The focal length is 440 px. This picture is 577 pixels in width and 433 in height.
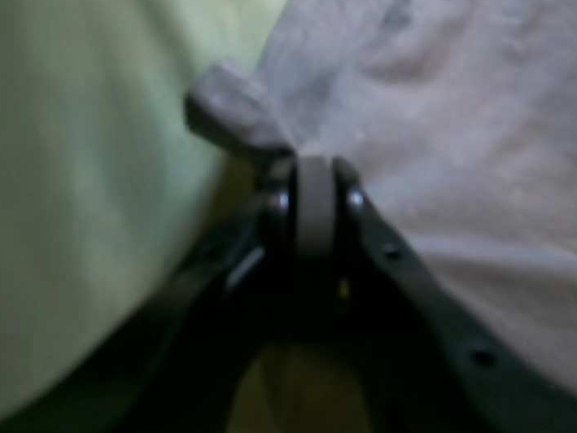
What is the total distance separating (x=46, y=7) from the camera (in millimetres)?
257

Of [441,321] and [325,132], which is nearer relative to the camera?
[441,321]

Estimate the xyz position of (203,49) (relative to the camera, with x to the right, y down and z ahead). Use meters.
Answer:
(-0.050, -0.099, 0.263)

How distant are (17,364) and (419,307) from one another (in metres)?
0.19

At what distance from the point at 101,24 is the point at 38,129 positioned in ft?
0.24

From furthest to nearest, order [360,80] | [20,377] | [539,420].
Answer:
1. [360,80]
2. [20,377]
3. [539,420]

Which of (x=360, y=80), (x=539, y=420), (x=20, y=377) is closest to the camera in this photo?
(x=539, y=420)

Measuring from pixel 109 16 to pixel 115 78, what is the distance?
0.04 metres

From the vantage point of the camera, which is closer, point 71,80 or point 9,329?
point 9,329

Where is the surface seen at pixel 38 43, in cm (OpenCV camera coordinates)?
(-13.9, -9.6, 24.9)

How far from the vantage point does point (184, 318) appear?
7.1 cm

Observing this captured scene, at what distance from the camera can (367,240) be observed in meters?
0.09

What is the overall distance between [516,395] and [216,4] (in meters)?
0.28

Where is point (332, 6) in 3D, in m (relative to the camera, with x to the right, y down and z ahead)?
(0.026, -0.125, 0.261)

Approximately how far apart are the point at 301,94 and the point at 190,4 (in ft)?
0.33

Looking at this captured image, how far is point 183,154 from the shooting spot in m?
0.24

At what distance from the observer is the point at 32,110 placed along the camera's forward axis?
0.24m

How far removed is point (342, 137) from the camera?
0.22m

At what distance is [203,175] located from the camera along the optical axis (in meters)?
0.24

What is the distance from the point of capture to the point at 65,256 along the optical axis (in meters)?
0.21

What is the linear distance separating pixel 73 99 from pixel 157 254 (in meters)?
0.10

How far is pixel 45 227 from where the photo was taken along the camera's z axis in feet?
0.71

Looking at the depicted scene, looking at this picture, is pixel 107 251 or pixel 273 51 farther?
pixel 273 51
